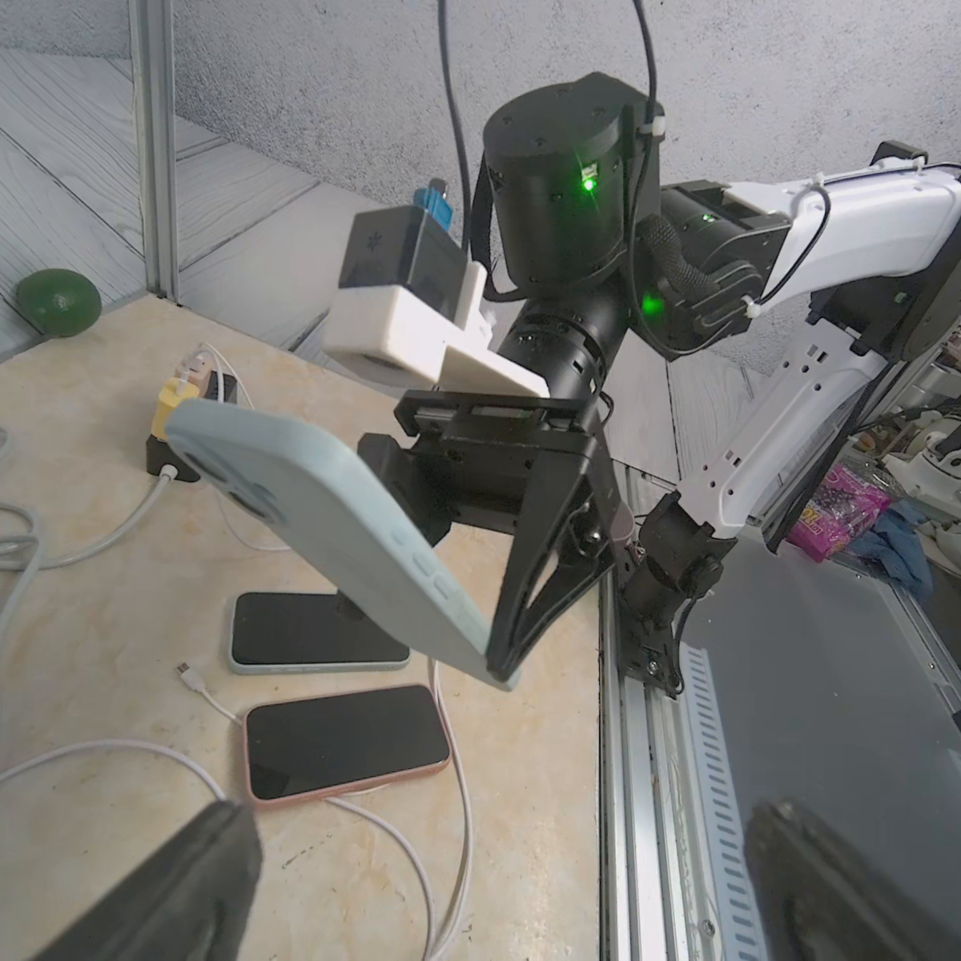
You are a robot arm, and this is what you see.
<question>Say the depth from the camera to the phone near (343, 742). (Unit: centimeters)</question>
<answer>39.3 centimeters</answer>
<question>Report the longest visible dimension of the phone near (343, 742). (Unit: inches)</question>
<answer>5.6 inches</answer>
